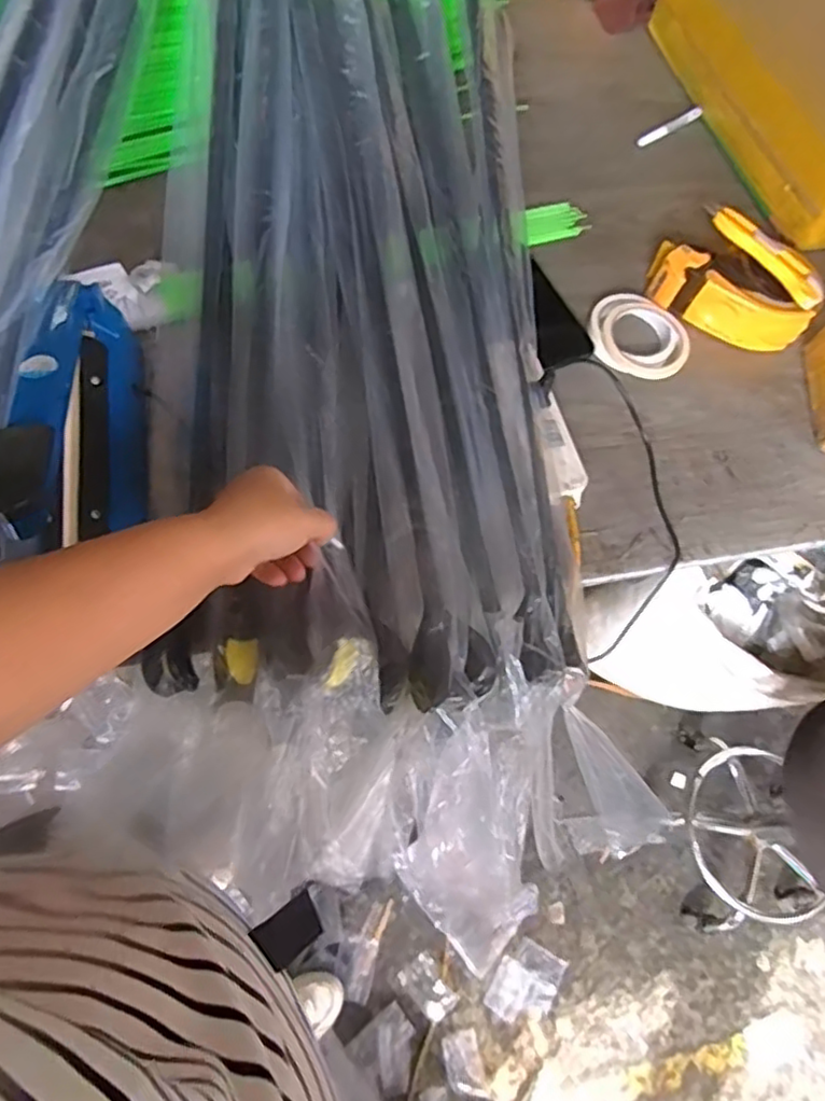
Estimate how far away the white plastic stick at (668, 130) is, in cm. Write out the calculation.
Edge pixels: (636, 146), (702, 109)
True size ≈ 9.9 cm
Size in pixels = sqrt((702 - 636)^2 + (146 - 109)^2) = 76 px
Focal length ≈ 690 px
Distance = focal length * true size / size in pixels = 690 * 9.9 / 76 = 89.9 cm
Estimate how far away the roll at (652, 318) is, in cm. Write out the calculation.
Edge pixels: (589, 335), (688, 336)
True size ≈ 10.6 cm
Size in pixels = sqrt((688 - 589)^2 + (336 - 335)^2) = 99 px
Distance = focal length * true size / size in pixels = 690 * 10.6 / 99 = 73.9 cm
